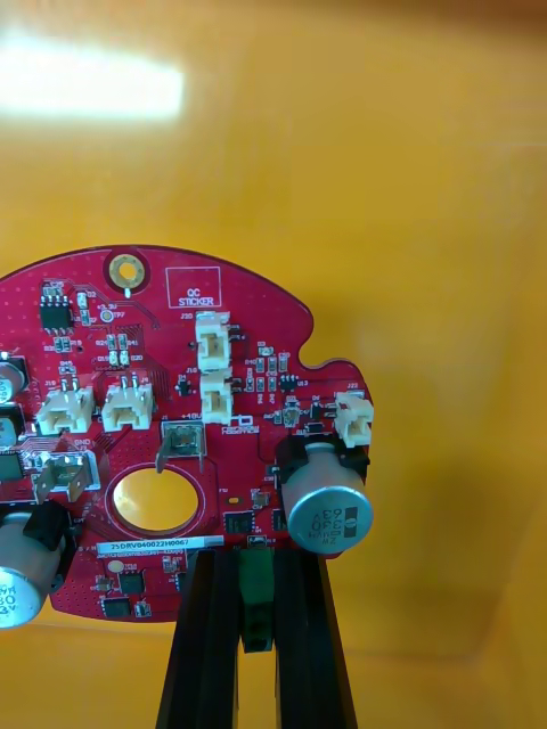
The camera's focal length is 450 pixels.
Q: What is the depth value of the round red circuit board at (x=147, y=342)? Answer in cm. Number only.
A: 8.8
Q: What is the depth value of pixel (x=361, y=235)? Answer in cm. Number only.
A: 15.1
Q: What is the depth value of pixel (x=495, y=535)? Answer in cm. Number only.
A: 19.4
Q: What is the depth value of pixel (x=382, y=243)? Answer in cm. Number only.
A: 15.2
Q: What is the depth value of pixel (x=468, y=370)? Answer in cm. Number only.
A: 16.8
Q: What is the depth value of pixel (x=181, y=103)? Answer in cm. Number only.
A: 13.7
